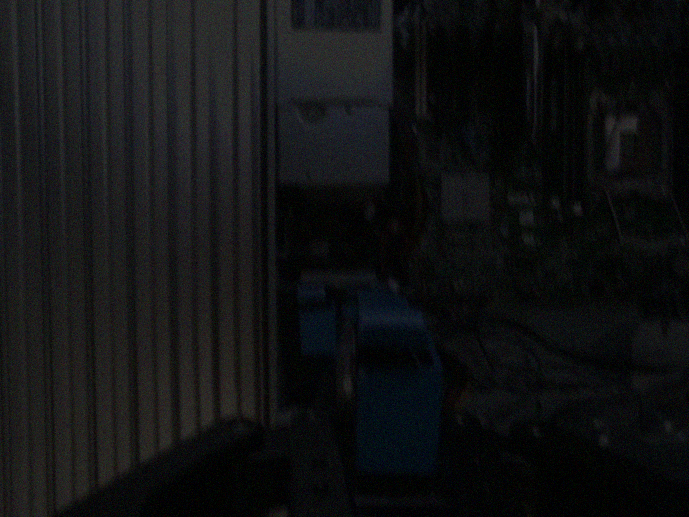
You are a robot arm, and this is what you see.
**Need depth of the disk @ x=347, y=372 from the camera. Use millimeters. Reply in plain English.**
From where the picture was taken, the disk @ x=347, y=372 is about 132 millimetres away.

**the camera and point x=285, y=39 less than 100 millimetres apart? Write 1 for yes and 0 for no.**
0

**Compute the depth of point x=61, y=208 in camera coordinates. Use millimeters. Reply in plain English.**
From the viewpoint of this photo, point x=61, y=208 is 395 millimetres away.

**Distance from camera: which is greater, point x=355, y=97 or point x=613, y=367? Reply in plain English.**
From the camera's viewpoint, the farther of point x=355, y=97 and point x=613, y=367 is point x=613, y=367.

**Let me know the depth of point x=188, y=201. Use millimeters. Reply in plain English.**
In camera coordinates, point x=188, y=201 has a depth of 399 millimetres.

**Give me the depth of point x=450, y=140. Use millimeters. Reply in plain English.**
The range from the camera to point x=450, y=140 is 382 millimetres.

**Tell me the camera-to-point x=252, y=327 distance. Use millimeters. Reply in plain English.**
Point x=252, y=327 sits 407 millimetres from the camera.

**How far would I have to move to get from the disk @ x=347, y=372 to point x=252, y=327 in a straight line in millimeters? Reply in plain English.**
The distance of the disk @ x=347, y=372 from point x=252, y=327 is about 291 millimetres.

